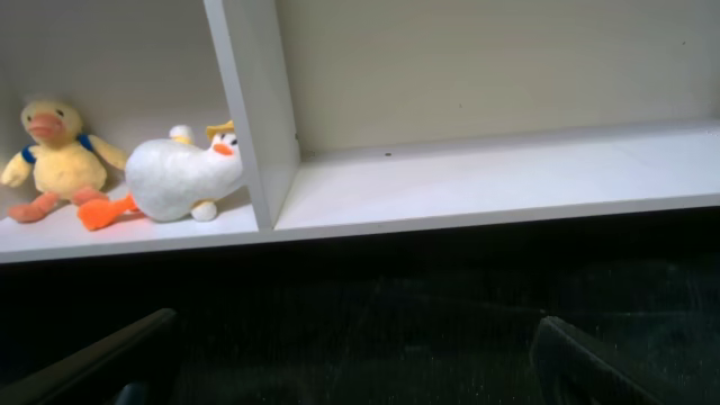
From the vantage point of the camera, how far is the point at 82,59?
40.0cm

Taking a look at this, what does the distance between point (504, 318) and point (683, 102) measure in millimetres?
392

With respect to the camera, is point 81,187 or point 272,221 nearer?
point 272,221

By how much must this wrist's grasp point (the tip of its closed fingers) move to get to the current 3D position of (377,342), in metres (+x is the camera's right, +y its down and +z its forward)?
(0.016, 0.083, 0.208)

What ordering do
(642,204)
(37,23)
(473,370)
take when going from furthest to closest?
(37,23) → (642,204) → (473,370)

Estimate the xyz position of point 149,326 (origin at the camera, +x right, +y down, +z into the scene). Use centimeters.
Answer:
(-4.8, 2.8, 8.4)

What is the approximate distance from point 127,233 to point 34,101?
0.748ft

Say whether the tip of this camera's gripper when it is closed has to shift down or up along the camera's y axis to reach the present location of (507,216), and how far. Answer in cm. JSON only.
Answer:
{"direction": "up", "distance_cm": 2.2}

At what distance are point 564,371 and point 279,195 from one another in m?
0.291

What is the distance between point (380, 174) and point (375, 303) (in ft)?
0.441

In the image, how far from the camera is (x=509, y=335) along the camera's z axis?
297 millimetres

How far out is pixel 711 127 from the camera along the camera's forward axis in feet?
1.429

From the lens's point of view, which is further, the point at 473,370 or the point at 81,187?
the point at 81,187

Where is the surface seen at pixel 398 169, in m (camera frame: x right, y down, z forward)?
(0.045, -0.041, 0.408)

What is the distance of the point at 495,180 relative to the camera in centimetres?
35.8

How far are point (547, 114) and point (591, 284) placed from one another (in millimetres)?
229

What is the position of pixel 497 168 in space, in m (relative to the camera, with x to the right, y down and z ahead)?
(0.146, -0.040, 0.386)

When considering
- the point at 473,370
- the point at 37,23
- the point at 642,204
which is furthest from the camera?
the point at 37,23

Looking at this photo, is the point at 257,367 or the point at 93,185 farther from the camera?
the point at 93,185

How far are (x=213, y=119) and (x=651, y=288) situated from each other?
47.2cm

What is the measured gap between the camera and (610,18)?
1.365 ft

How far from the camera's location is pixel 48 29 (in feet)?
1.273

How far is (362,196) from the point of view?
35.4cm

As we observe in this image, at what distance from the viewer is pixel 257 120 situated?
303mm

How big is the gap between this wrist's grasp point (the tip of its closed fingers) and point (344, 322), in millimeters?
244

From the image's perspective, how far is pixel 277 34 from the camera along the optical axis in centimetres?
39.8

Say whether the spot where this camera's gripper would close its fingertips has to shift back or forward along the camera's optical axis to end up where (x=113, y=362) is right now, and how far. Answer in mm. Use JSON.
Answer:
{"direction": "back", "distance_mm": 29}
